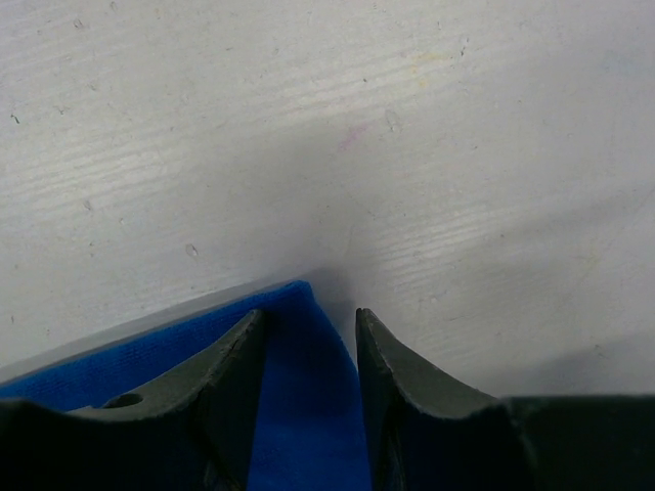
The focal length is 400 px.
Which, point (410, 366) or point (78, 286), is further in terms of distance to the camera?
point (78, 286)

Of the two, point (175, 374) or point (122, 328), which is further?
point (122, 328)

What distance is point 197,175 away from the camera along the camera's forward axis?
14.7 cm

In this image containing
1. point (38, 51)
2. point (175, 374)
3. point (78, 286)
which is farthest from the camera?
point (78, 286)

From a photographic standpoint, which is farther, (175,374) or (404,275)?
(404,275)

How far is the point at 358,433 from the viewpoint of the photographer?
0.172m

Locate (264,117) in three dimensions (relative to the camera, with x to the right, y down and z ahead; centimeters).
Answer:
(-2.5, -4.7, 14.3)

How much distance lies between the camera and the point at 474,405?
0.065 metres

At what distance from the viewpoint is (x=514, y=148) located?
0.149m

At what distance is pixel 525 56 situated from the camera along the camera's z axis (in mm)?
141

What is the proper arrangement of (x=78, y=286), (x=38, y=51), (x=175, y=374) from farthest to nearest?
(x=78, y=286)
(x=38, y=51)
(x=175, y=374)

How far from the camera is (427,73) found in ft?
0.463

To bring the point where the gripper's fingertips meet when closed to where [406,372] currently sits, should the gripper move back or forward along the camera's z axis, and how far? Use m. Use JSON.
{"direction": "back", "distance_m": 0.062}

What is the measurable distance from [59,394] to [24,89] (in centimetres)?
11.6

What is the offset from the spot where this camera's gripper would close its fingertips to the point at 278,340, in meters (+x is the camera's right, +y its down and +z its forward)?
(-0.014, 0.012, 0.010)

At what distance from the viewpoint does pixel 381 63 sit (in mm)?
140

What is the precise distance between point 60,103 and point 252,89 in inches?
2.67

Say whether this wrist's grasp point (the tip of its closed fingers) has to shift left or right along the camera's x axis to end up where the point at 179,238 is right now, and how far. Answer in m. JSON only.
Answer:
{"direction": "left", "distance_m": 0.051}

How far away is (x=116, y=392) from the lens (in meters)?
0.160

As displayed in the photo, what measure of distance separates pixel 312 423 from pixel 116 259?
0.342ft

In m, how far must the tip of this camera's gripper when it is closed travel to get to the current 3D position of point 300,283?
0.015

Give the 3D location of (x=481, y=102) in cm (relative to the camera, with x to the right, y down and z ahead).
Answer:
(5.4, -5.3, 14.4)

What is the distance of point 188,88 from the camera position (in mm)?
140

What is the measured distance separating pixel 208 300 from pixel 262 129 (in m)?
0.070

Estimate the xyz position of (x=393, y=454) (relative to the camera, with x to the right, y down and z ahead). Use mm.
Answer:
(11, 37, 71)

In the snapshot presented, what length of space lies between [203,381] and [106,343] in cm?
10.5

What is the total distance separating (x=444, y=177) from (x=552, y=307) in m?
0.073
